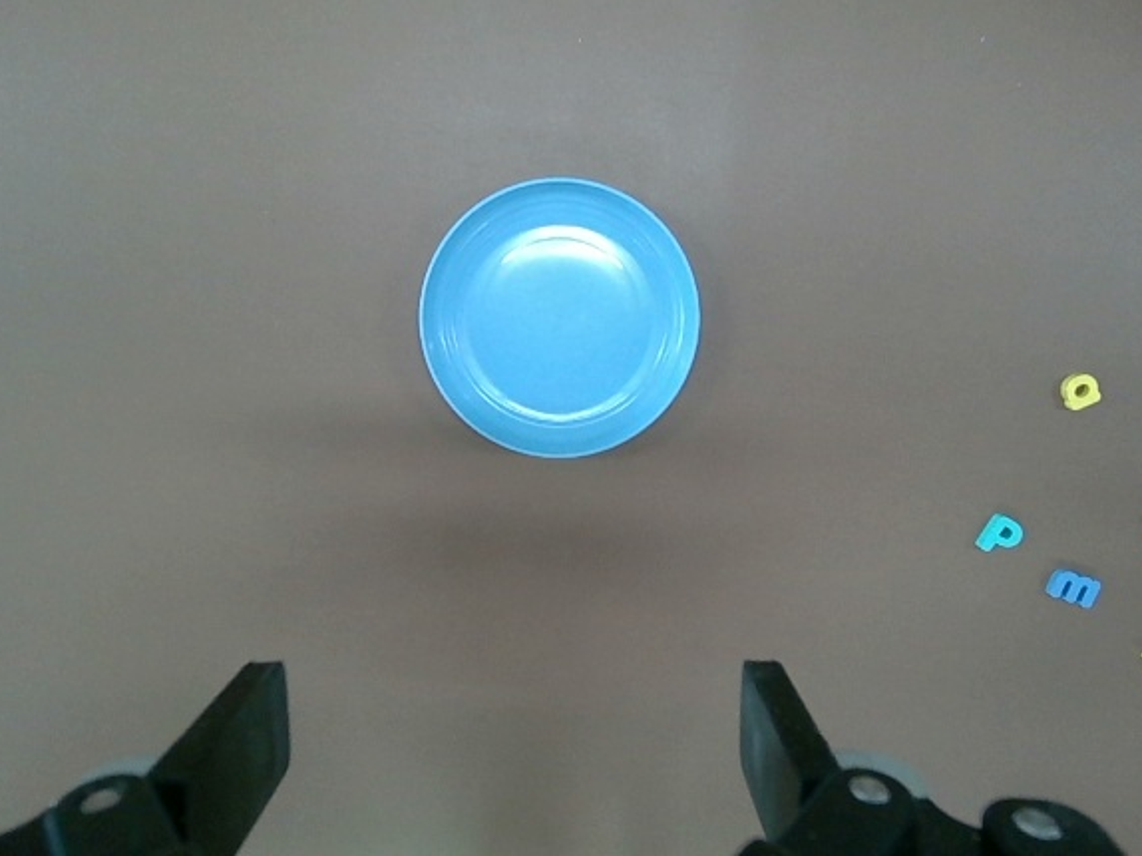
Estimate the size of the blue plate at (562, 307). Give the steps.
Real size ~ 19.7 cm
Edge pixels: (420, 317), (699, 317)
Size in the image = 699 - 420 = 279 px
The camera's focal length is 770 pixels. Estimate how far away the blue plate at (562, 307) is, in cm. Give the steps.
Depth = focal length * real size / size in the image = 770 * 19.7 / 279 = 54.4 cm
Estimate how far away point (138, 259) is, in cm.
55.4
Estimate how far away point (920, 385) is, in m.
0.583
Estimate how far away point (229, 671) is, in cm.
60.8
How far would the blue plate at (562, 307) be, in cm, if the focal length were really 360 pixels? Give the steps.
Depth = focal length * real size / size in the image = 360 * 19.7 / 279 = 25.4 cm
